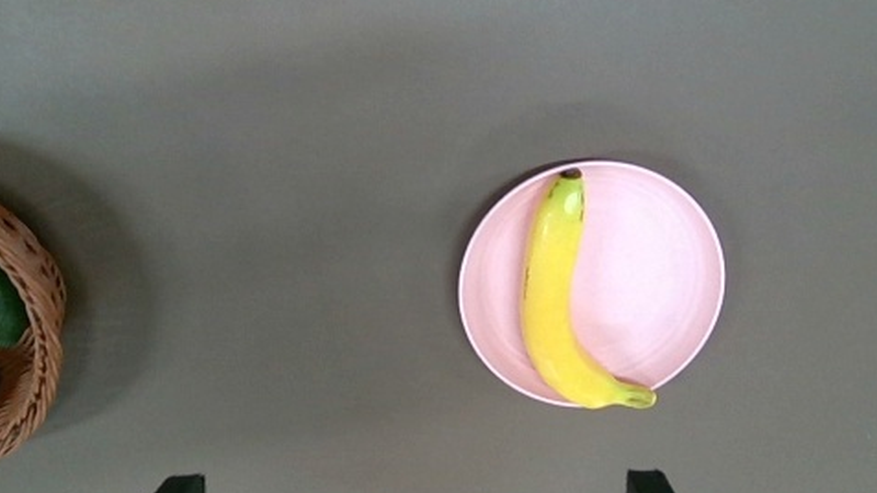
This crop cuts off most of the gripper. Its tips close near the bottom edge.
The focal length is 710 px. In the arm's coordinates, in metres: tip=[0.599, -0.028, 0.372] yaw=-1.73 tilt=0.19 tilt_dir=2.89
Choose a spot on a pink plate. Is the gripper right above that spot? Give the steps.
Pink plate: at (649, 276)
Going straight down, the gripper lands at: (452, 154)
Gap right in the picture ~ 0.149 m
Gap up in the picture ~ -0.097 m
Picture right, in the arm's axes = (cos(yaw), sin(yaw)) = (cos(-1.73), sin(-1.73)) = (-0.159, -0.987)
Picture up, in the arm's axes = (-sin(yaw), cos(yaw)) = (0.987, -0.159)
Move = gap right * picture right + gap up * picture up = 0.149 * (-0.159, -0.987) + (-0.097) * (0.987, -0.159) = (-0.119, -0.132) m
Target = tip + move = (0.599, -0.028) + (-0.119, -0.132) = (0.480, -0.160) m
Length of the move = sqrt((-0.119)**2 + (-0.132)**2) = 0.178 m
Lined up (within 0.02 m)? 0.178 >= 0.02, so no
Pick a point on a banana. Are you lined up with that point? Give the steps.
Banana: at (559, 359)
Going straight down, the gripper lands at: (452, 154)
Gap right in the picture ~ 0.078 m
Gap up in the picture ~ -0.149 m
Picture right, in the arm's axes = (cos(yaw), sin(yaw)) = (cos(-1.73), sin(-1.73)) = (-0.159, -0.987)
Picture up, in the arm's axes = (-sin(yaw), cos(yaw)) = (0.987, -0.159)
Move = gap right * picture right + gap up * picture up = 0.078 * (-0.159, -0.987) + (-0.149) * (0.987, -0.159) = (-0.159, -0.053) m
Target = tip + move = (0.599, -0.028) + (-0.159, -0.053) = (0.440, -0.081) m
Length of the move = sqrt((-0.159)**2 + (-0.053)**2) = 0.168 m
Lined up (within 0.02 m)? 0.168 >= 0.02, so no
